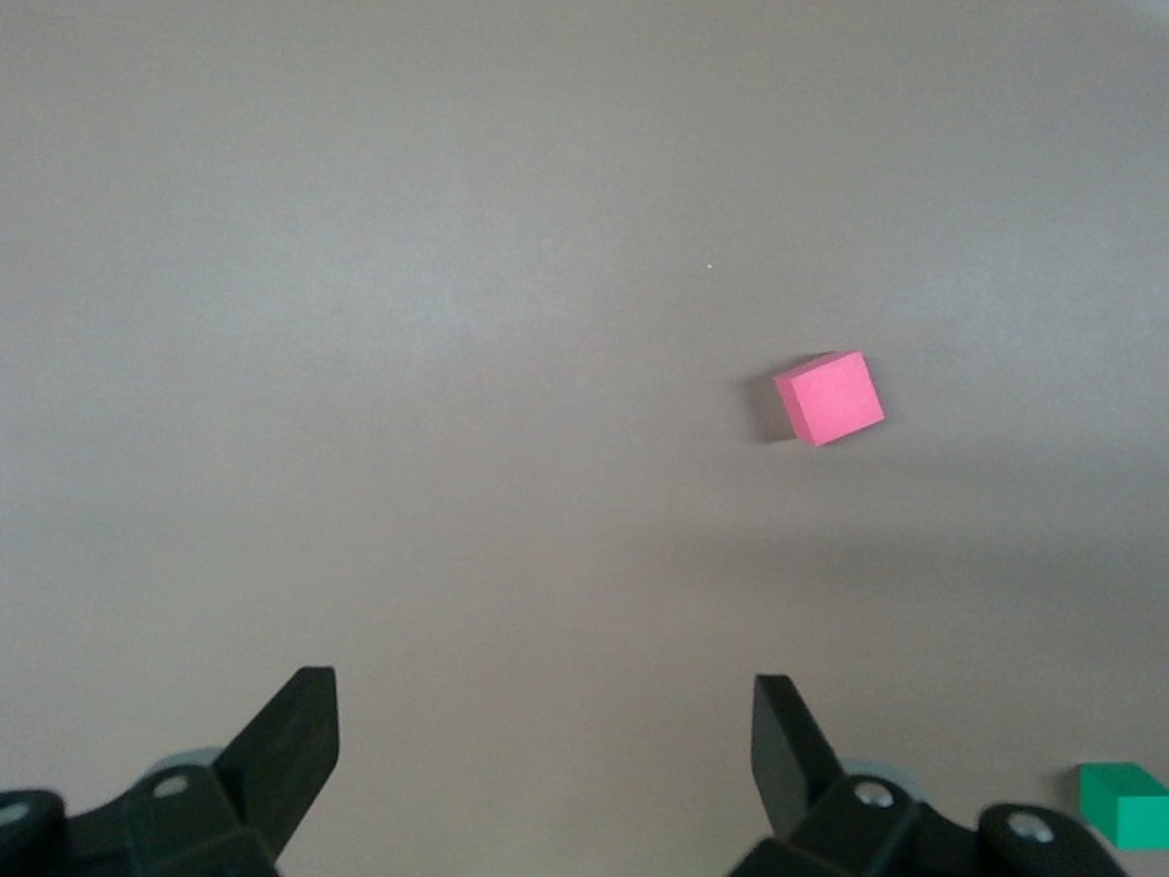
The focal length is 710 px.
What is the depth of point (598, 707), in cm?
67.0
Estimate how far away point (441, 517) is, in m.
0.65
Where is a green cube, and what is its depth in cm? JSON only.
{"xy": [1122, 799], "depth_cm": 60.6}
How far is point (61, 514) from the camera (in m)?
0.67
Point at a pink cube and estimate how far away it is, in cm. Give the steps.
Position in the image: (830, 393)
Endpoints: (787, 414), (871, 381)
Size in the image = sqrt((871 - 787)**2 + (414 - 381)**2) = 90 px
True size ~ 7.0 cm
Depth = focal length * true size / size in the image = 710 * 7.0 / 90 = 55.2 cm
